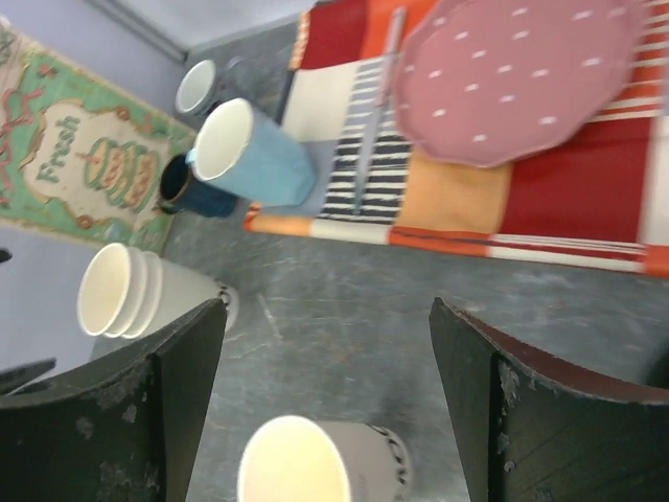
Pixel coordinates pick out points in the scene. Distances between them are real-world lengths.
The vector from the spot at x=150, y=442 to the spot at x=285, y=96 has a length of 489 millimeters.
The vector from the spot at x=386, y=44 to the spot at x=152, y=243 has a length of 414 millimeters.
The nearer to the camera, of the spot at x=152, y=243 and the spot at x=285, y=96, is the spot at x=285, y=96.
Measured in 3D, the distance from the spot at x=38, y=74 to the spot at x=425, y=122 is 436 millimeters.
